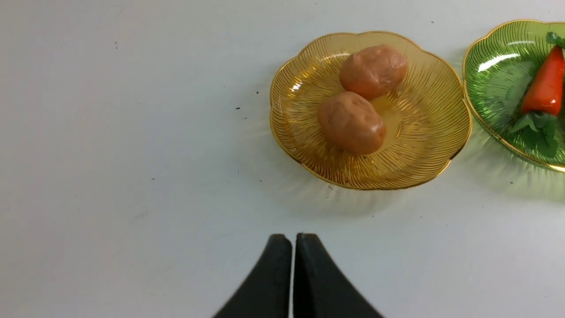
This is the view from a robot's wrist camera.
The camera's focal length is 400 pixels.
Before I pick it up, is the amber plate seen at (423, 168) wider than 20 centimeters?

yes

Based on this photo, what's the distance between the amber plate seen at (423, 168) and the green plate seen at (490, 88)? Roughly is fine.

17 centimeters

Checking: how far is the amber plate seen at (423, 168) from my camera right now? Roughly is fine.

47 centimeters

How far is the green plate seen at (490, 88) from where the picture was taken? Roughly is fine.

55 centimeters

